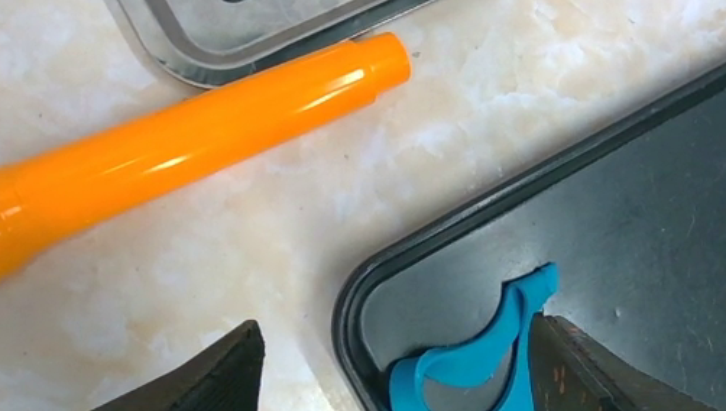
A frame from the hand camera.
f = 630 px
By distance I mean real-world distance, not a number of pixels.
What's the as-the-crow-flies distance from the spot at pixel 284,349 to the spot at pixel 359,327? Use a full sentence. Measured point to point, the spot at pixel 284,349 and the spot at pixel 359,327 are 37 mm apart.
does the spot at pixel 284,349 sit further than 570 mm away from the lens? no
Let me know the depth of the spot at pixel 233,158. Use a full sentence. The depth at the spot at pixel 233,158 is 279 mm.
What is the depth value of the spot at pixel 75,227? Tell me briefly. The spot at pixel 75,227 sits 260 mm from the camera.
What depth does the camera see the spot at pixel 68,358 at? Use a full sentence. The depth at the spot at pixel 68,358 is 277 mm.
